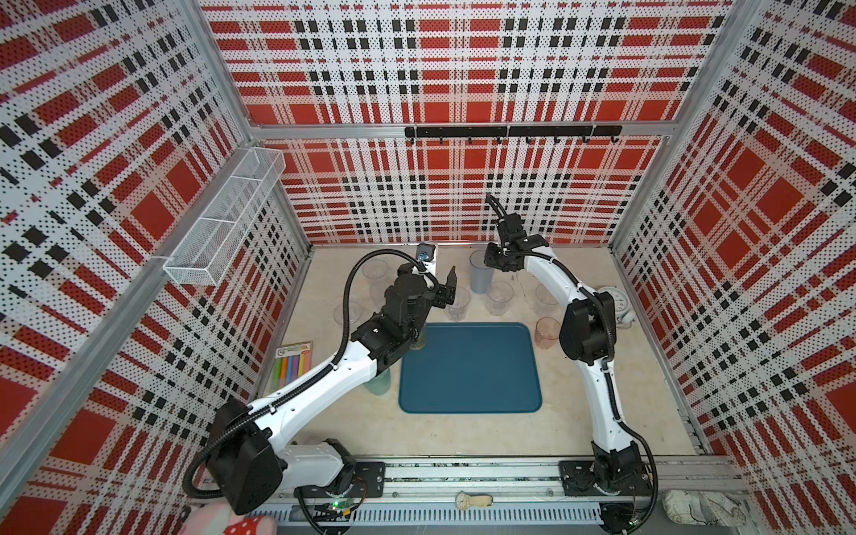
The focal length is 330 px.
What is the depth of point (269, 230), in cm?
104.6
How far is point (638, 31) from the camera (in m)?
0.751
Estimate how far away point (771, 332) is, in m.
0.675
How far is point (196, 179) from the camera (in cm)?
74.3
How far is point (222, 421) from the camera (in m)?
0.412
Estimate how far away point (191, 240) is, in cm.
67.7
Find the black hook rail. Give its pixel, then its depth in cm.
(584, 131), 90.3 cm
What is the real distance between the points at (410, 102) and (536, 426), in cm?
90.5
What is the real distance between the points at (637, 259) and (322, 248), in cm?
115.1
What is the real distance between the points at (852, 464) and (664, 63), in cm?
88.8
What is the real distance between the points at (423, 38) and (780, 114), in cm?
76.2
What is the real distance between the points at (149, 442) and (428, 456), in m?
0.562
